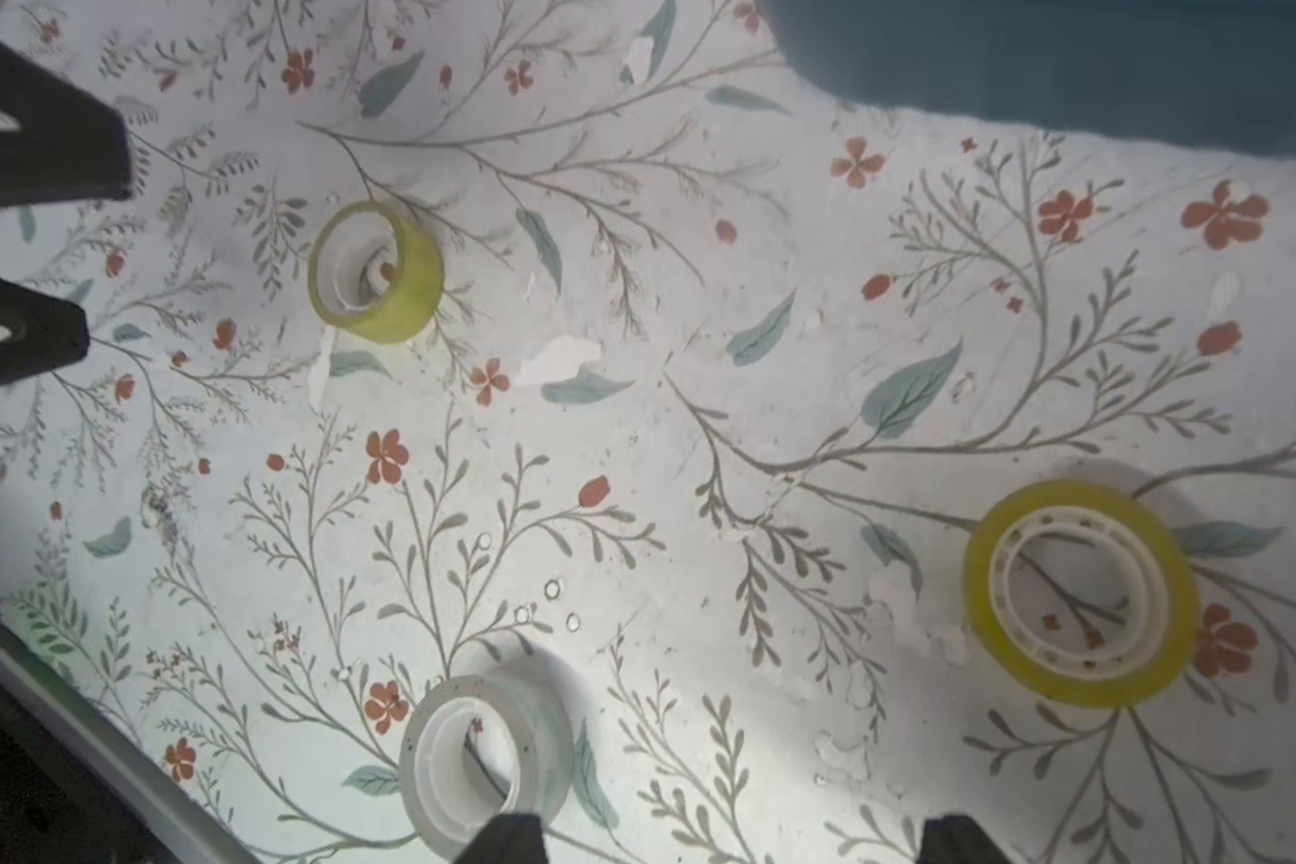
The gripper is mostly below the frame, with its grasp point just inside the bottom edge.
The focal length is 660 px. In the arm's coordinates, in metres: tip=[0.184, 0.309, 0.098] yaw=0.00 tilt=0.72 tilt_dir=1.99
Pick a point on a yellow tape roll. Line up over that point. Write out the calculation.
Yellow tape roll: at (1114, 673)
Where the gripper would land: (840, 749)
Offset right in the picture: about 0.063 m
Offset up in the picture: about 0.021 m
Picture right, in the arm's axes = (cos(yaw), sin(yaw)) = (cos(0.00), sin(0.00)) = (1.000, 0.000)
Picture up, in the arm's axes = (-sin(yaw), cos(yaw)) = (0.000, 1.000)
Move = offset right * picture right + offset up * picture up = 0.063 * (1.000, 0.000) + 0.021 * (0.000, 1.000) = (0.063, 0.021) m
New position = tip + move = (0.184, 0.309) + (0.063, 0.021) = (0.247, 0.330) m
Distance to move = sqrt(0.063^2 + 0.021^2) = 0.066 m
Already lined up (within 0.02 m)? 0.066 >= 0.02, so no
